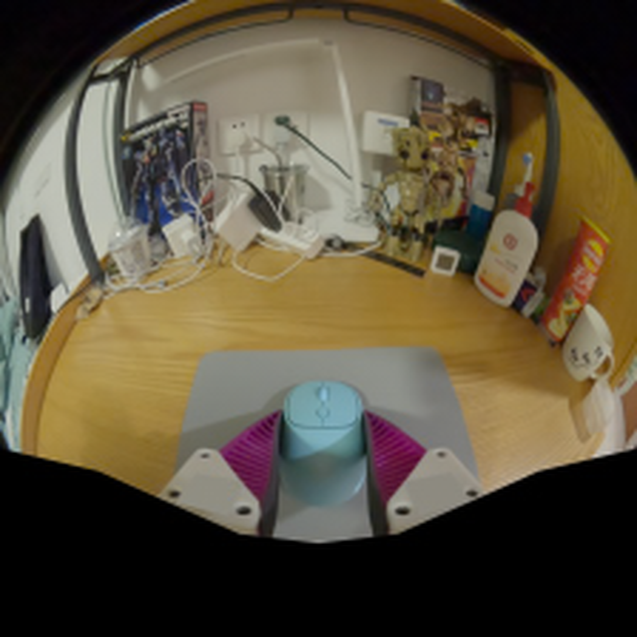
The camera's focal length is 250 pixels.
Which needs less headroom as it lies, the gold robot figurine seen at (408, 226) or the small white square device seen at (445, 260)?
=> small white square device
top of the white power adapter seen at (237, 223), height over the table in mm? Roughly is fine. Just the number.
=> 93
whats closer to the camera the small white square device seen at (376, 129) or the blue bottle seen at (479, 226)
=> small white square device
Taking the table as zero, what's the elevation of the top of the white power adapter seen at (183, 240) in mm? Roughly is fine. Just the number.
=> 60
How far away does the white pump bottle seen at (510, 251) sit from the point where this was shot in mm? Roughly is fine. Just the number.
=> 266
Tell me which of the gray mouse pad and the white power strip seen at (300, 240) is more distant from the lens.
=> white power strip
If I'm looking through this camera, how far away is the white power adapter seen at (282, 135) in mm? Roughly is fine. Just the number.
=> 385
